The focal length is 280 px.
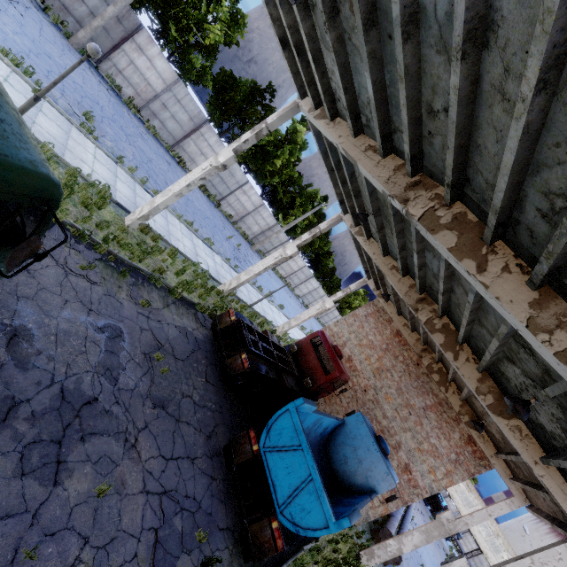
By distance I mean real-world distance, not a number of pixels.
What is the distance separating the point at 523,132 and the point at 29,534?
8.24 m

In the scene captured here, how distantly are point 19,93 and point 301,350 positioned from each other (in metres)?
15.5

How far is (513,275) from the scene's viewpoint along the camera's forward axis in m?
4.49

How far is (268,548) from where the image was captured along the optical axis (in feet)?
22.3

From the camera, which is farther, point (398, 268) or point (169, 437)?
point (398, 268)

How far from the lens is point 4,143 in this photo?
2.49 metres

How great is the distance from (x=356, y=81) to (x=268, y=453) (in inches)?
365

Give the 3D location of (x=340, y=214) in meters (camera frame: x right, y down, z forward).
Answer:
(2.91, -3.49, 14.41)

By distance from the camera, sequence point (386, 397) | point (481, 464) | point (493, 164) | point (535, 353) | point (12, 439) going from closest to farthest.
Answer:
1. point (493, 164)
2. point (12, 439)
3. point (535, 353)
4. point (481, 464)
5. point (386, 397)

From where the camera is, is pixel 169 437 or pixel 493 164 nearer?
pixel 493 164

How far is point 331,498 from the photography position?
9.25m

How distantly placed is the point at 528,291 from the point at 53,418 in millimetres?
8272

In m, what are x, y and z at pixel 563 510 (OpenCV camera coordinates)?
(7.04, 5.70, 7.12)

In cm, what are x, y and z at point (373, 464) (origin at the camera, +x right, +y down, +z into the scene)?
(352, 710, 1111)

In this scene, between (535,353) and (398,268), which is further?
(398,268)

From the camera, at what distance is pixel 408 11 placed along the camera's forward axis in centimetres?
385

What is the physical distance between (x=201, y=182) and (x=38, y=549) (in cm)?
974

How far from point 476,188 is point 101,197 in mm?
11079

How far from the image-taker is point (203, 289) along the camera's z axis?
13883mm

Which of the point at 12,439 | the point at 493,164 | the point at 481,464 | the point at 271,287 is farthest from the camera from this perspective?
the point at 271,287

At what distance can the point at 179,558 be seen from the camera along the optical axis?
5793 millimetres

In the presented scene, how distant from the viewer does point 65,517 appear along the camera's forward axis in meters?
4.55

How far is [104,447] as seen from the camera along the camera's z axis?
224 inches
